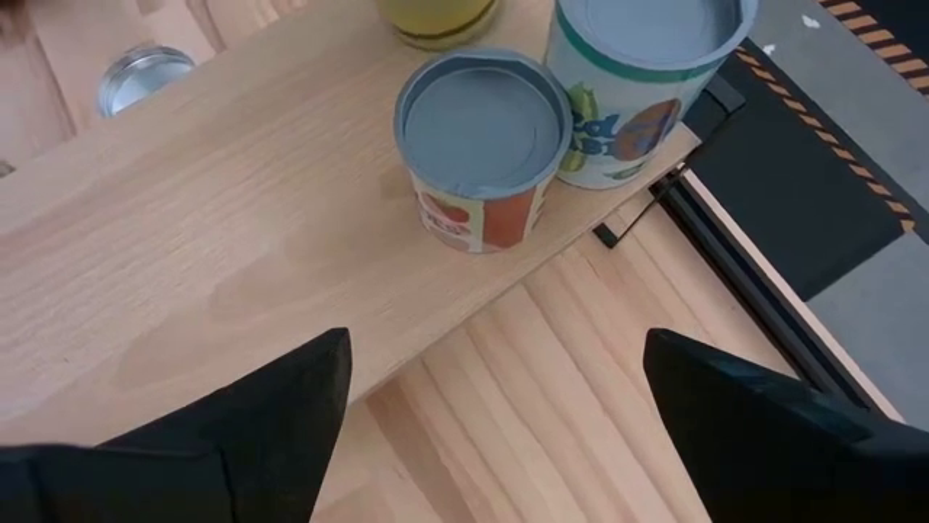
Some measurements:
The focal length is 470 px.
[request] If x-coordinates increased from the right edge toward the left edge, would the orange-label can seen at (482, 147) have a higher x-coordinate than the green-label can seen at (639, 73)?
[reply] yes
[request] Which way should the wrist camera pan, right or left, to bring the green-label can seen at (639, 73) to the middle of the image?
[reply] right
